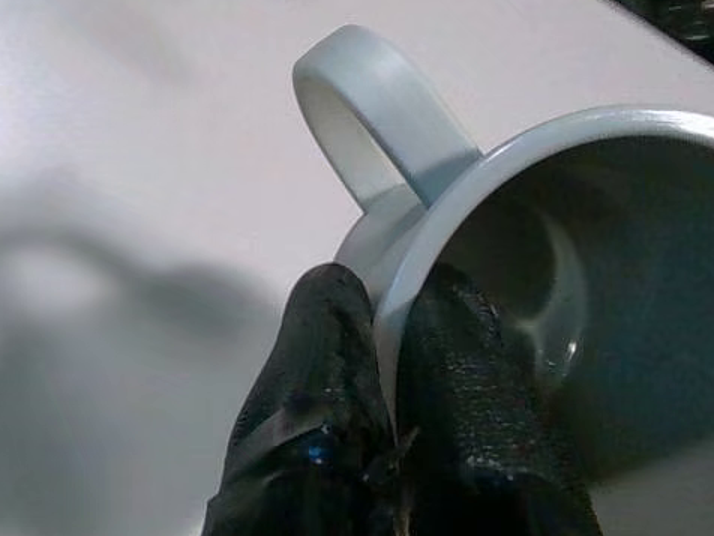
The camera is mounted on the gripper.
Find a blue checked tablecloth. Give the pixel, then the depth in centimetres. I can't see the blue checked tablecloth here.
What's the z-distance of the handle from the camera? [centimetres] About 8.6 cm.
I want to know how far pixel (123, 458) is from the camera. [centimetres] 19.6 cm, roughly.
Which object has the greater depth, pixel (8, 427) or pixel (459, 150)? Pixel (8, 427) is more distant.
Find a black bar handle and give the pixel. I don't see the black bar handle anywhere in the frame.
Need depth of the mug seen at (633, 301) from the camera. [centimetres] I'd estimate 13.9 cm.
